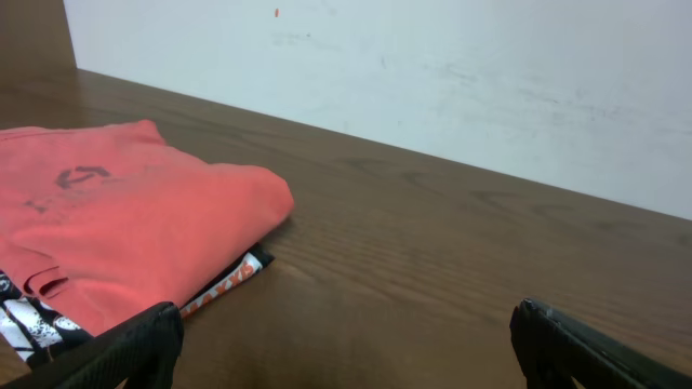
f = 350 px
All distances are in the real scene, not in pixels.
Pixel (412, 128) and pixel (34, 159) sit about 0.488 m from each other.
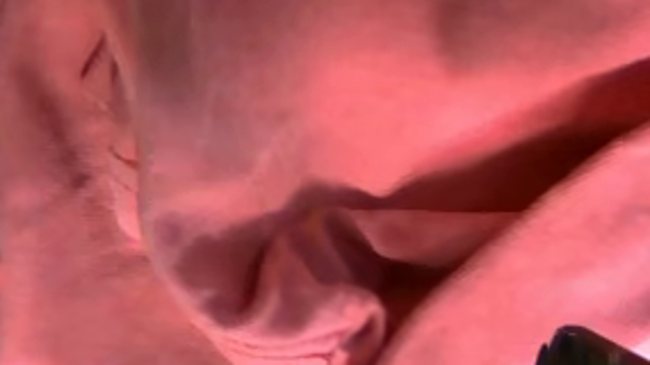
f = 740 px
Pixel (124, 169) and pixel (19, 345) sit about 0.043 m from each other.
